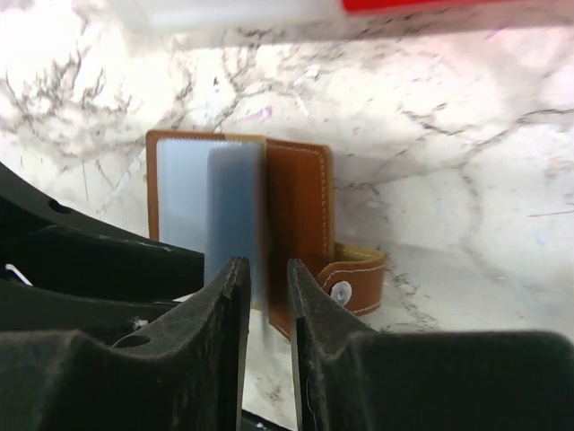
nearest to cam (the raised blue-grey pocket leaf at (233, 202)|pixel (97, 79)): the raised blue-grey pocket leaf at (233, 202)
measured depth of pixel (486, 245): 176 mm
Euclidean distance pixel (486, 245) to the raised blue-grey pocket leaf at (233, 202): 116 mm
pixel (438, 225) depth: 184 mm
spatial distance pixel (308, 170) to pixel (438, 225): 70 mm
